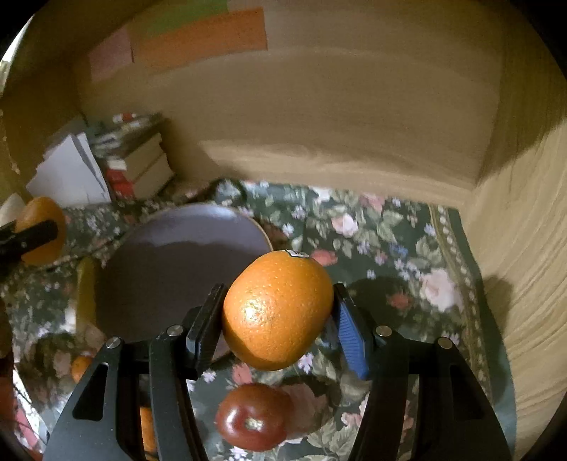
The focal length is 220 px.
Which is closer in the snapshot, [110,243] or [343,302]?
[343,302]

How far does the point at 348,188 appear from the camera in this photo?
11.78 inches

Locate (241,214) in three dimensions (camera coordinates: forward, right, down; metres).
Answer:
(0.242, -0.041, -0.023)

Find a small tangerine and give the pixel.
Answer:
(80,367)

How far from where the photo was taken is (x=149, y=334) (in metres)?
0.157

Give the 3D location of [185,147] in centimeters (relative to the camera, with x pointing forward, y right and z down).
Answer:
(32.8, -15.8, -15.0)

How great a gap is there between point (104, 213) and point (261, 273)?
307 millimetres

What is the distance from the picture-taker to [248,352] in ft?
0.266

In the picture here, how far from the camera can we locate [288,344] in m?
0.081

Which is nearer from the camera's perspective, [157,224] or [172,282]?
[172,282]

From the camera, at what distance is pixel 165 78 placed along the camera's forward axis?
0.241 metres

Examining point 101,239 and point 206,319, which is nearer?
point 206,319

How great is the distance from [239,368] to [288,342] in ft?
0.308

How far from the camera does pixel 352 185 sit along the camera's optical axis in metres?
0.295

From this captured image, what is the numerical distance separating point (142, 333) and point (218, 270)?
0.324 feet

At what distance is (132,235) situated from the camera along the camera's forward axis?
22.8cm

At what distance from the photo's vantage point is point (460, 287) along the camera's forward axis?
0.173 meters

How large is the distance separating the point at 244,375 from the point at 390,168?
295 millimetres

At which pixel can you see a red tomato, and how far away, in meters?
(253, 417), 0.089 meters

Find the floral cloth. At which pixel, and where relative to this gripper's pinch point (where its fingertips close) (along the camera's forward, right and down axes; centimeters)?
(390, 248), offset (10.5, 13.2, -2.1)
